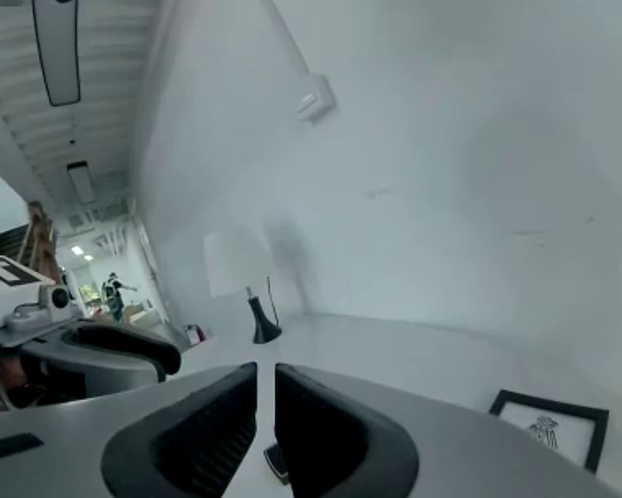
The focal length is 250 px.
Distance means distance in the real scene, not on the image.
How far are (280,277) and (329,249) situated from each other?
0.957ft

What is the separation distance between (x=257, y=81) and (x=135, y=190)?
9.519 ft

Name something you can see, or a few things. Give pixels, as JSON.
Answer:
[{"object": "square compact", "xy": [279, 459]}]

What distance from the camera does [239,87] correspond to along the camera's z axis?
71.6 cm

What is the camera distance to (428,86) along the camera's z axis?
38.9 cm

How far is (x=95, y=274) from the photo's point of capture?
122.21 inches

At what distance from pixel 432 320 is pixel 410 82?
0.495 meters

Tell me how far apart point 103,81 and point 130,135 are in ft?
3.044

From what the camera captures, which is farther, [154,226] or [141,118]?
[154,226]

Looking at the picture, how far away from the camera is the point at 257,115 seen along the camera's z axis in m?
0.710

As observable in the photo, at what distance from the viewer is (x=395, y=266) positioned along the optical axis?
571 mm

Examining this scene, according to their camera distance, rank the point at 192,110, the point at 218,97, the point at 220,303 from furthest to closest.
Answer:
the point at 220,303 → the point at 192,110 → the point at 218,97

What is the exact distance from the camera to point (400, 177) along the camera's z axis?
0.495 meters

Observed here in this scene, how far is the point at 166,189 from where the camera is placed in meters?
1.608

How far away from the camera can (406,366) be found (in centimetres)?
43.7

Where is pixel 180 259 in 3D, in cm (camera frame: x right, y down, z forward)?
(-108.2, 9.2, 186.9)

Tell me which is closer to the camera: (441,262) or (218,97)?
(441,262)

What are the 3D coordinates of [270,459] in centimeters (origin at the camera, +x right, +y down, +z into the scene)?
(-4.8, 31.3, 29.7)
